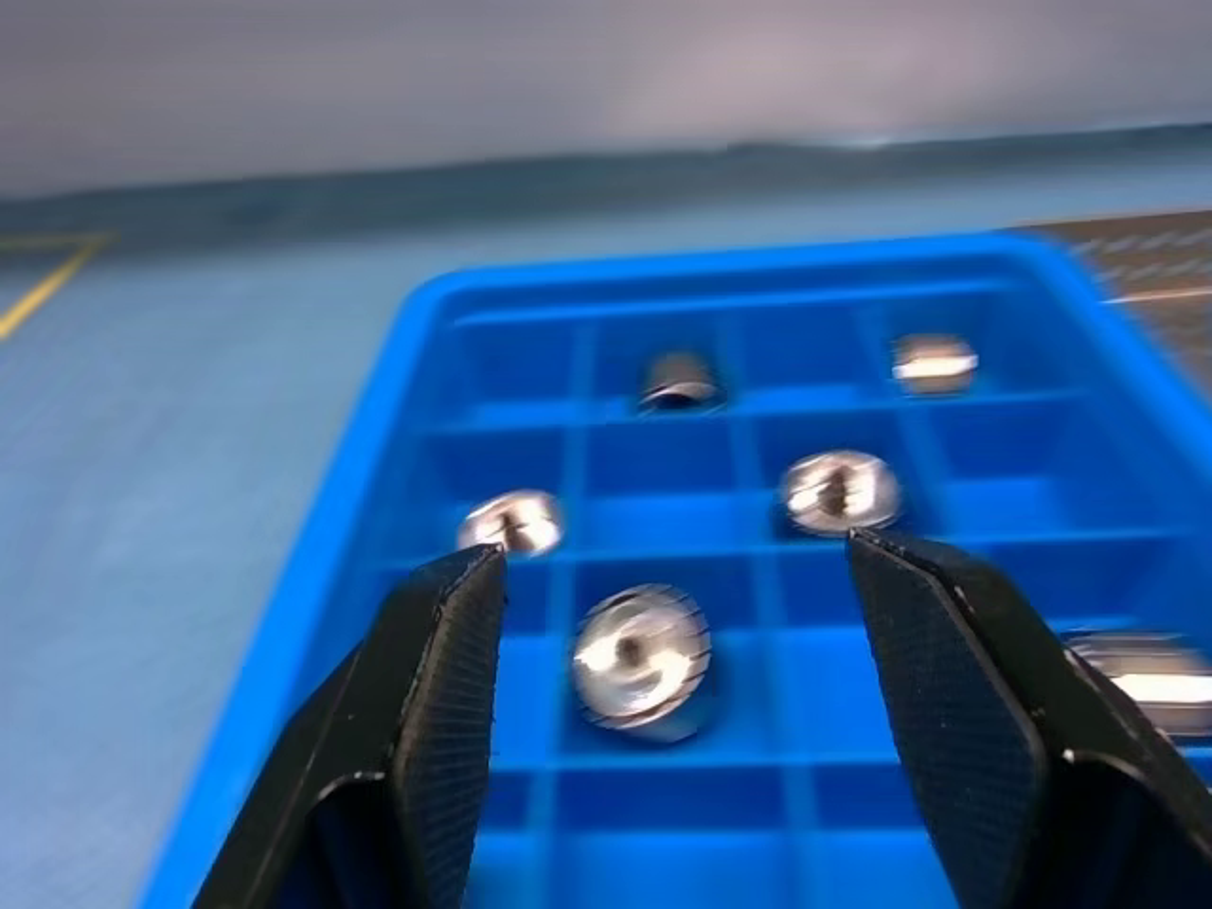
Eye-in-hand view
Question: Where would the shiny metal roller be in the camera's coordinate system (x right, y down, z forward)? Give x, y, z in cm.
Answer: (0.9, 5.0, 19.0)

